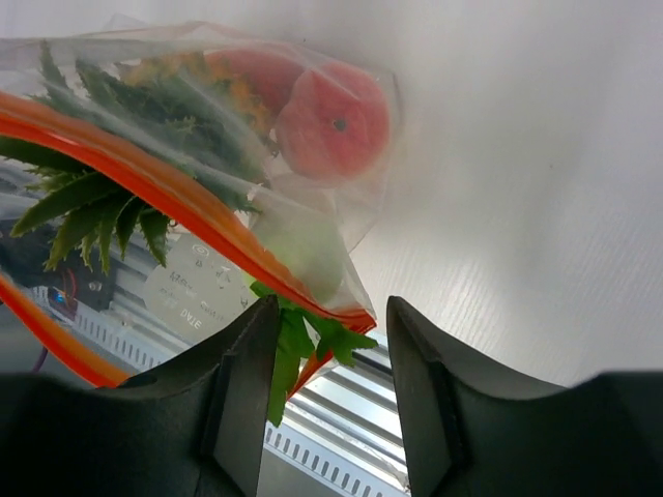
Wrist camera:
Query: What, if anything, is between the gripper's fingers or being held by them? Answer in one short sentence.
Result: The corner of a clear plastic bag and some green leaves are between the open fingers, with no clear grip on them.
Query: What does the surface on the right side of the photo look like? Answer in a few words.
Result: A plain, smooth white surface
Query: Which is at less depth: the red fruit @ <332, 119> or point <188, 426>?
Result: point <188, 426>
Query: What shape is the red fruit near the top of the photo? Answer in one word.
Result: Round
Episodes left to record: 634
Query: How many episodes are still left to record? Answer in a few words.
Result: 634 episodes
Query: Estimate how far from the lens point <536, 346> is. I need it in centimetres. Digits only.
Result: 30.4
